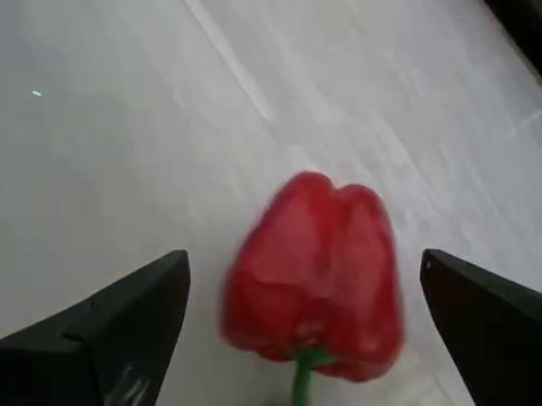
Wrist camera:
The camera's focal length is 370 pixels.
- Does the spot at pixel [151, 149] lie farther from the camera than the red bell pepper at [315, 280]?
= yes
